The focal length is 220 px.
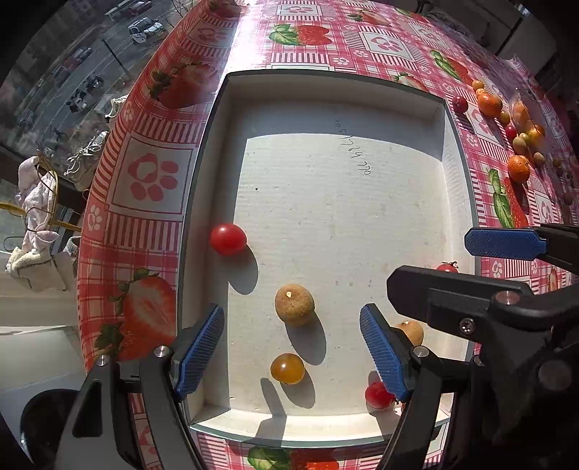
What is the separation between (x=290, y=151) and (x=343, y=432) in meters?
0.223

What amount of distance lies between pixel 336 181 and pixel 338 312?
0.097 m

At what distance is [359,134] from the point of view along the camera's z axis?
0.169 metres

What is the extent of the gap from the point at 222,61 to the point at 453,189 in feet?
0.948

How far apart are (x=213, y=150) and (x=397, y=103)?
0.572 ft

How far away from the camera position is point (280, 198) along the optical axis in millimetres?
162

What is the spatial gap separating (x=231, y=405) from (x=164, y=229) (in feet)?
0.498

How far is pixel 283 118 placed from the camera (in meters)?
0.173

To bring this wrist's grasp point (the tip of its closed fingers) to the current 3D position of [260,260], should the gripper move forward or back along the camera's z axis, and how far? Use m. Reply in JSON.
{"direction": "forward", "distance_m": 0.026}

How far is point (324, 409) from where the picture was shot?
0.462 ft

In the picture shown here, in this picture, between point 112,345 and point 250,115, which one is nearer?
point 112,345

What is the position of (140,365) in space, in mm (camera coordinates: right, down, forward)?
(-56, 44, 60)

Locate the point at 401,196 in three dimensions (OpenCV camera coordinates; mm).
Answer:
(88, -41, 161)

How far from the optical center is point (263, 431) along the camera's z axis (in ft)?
0.395

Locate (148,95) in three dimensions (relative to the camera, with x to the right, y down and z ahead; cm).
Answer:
(-13.5, -14.3, 14.2)

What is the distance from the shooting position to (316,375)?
0.145 meters

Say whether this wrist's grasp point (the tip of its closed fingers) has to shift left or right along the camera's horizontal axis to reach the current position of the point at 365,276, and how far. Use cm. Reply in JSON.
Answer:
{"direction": "right", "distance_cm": 5.3}

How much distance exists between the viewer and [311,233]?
0.158m

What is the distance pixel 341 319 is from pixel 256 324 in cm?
6.0

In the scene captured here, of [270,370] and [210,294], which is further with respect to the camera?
[210,294]

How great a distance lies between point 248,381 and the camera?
145 mm

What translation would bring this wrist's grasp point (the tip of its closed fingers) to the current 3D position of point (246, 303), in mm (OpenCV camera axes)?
(-32, 5, 22)

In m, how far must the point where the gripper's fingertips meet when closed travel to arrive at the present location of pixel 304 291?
0.012

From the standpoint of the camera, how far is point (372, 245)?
0.156 metres

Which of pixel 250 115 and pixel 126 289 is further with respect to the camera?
pixel 250 115
